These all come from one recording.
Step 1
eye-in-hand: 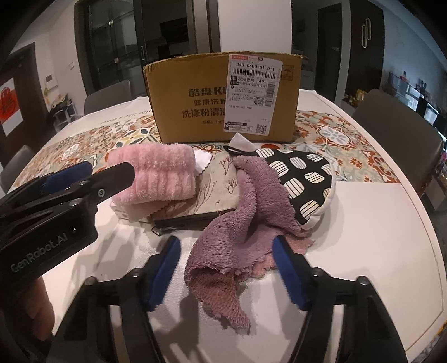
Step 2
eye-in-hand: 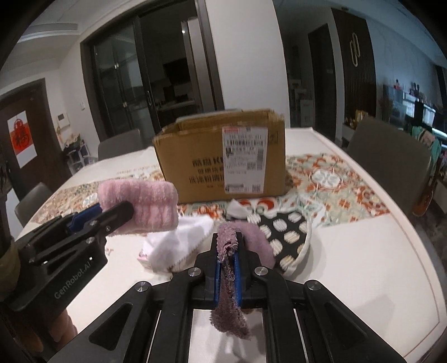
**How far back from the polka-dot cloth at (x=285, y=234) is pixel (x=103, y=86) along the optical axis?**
Around 1.156 m

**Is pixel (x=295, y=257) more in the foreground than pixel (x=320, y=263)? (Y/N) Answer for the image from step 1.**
Y

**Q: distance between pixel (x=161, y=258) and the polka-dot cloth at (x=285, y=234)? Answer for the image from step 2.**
Around 0.170 m

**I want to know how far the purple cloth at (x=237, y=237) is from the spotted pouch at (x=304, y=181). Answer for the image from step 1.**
Around 0.074 m

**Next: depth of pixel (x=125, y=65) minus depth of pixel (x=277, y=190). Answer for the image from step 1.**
Around 2.038 m

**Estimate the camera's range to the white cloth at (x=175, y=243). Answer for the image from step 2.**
Around 0.241 m

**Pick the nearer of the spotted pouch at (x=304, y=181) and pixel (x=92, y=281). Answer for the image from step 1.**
Pixel (x=92, y=281)

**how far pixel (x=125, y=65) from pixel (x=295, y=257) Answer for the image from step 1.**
Around 3.769 m

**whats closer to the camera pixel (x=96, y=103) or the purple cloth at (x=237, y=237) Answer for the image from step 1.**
The purple cloth at (x=237, y=237)

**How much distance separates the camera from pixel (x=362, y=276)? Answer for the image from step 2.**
Around 0.161 m

